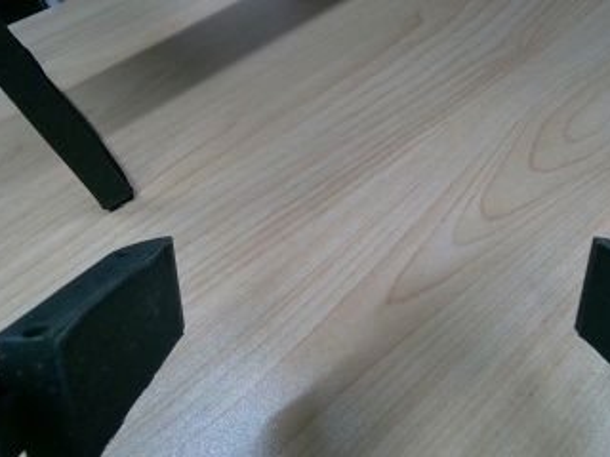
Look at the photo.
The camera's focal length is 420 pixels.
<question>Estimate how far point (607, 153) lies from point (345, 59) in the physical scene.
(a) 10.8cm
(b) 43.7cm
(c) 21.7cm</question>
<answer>(c) 21.7cm</answer>
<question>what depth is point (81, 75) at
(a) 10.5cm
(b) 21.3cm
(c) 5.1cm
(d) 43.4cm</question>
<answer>(d) 43.4cm</answer>
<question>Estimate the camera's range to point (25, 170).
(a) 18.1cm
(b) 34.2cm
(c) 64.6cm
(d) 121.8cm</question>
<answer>(b) 34.2cm</answer>
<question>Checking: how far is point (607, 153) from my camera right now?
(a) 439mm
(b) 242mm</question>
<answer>(b) 242mm</answer>
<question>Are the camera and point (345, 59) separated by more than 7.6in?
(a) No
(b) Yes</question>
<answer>(b) Yes</answer>
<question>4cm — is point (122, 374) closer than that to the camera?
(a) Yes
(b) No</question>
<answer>(b) No</answer>
